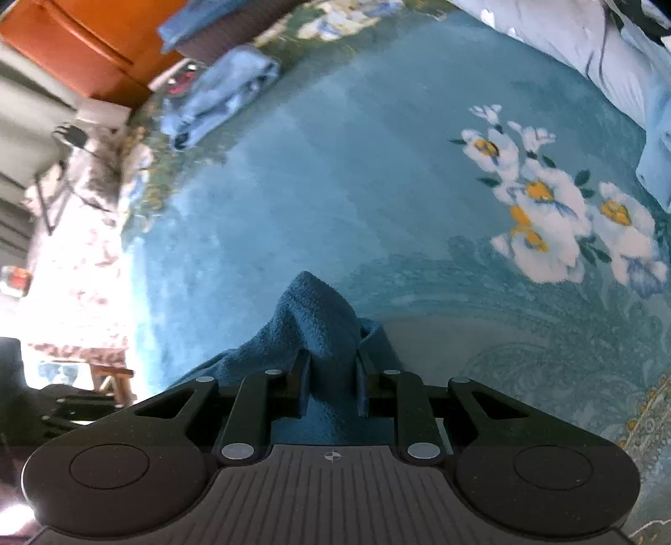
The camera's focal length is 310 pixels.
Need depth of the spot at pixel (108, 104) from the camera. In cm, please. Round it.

57

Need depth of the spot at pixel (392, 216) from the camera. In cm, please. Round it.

27

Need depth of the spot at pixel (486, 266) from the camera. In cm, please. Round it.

22

